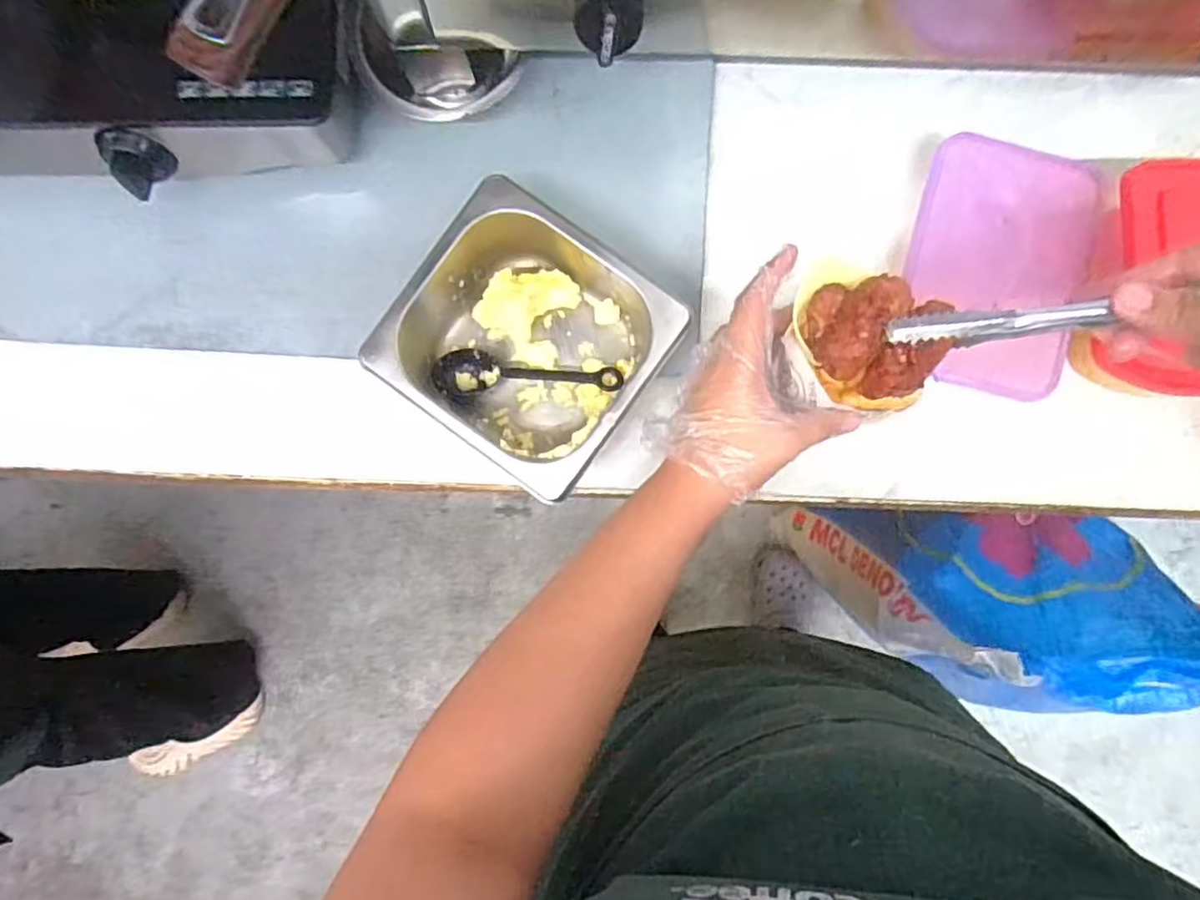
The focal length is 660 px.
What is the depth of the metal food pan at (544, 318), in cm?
47.7
